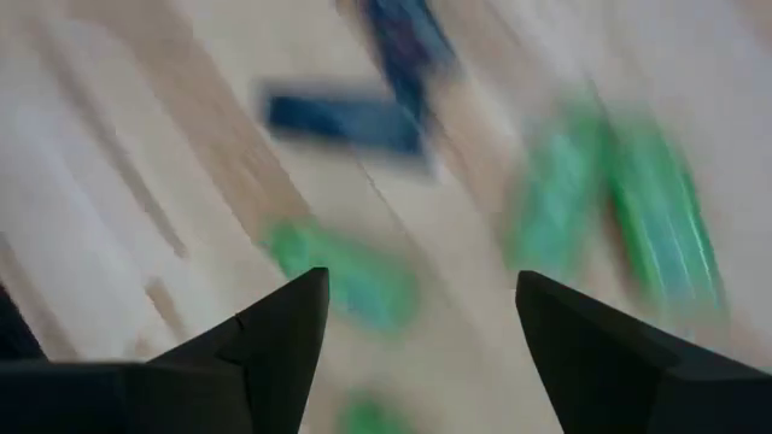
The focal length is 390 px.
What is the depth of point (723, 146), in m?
0.215
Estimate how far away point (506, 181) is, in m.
0.234
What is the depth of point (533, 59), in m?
0.232
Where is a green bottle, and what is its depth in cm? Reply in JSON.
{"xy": [666, 239], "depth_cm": 19.5}
